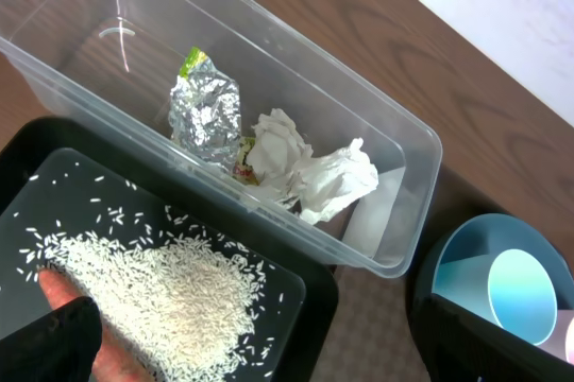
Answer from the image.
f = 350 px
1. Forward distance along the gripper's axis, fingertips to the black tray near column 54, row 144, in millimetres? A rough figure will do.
185 mm
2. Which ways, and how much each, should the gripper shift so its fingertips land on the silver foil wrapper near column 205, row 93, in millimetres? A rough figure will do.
Left by 40 mm, up by 20 mm, forward by 221 mm
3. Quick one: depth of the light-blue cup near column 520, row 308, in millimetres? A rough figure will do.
304 mm
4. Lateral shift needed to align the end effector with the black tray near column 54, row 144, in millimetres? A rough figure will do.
Left by 155 mm
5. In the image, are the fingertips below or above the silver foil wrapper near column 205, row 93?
Below
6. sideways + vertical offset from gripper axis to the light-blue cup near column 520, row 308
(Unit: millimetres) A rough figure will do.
Right by 237 mm, down by 155 mm
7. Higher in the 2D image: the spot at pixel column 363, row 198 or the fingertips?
The spot at pixel column 363, row 198
